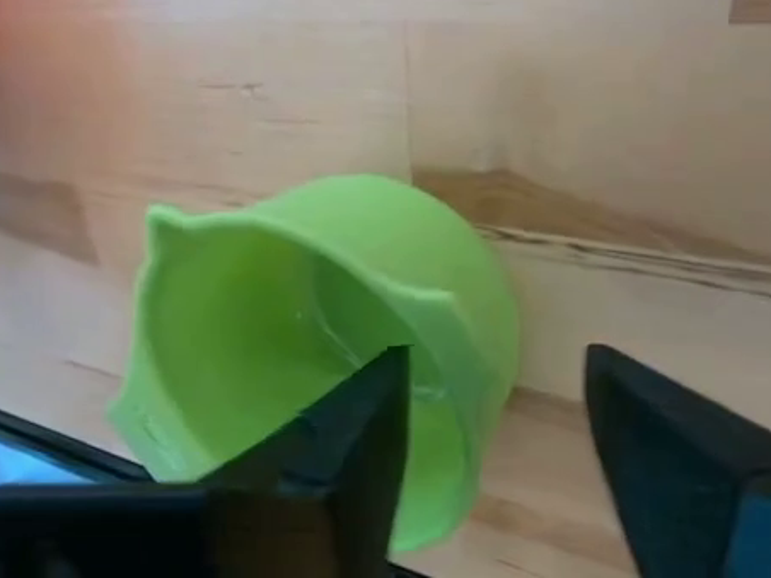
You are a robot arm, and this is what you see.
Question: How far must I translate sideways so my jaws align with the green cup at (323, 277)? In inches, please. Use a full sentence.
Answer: The arm's lateral step to align the jaws with the green cup at (323, 277) is 1.8 inches left.

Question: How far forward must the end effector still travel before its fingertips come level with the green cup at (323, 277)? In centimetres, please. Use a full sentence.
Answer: Projected onto the approach axis, the distance from the fingertips to the green cup at (323, 277) comes to 4.3 centimetres.

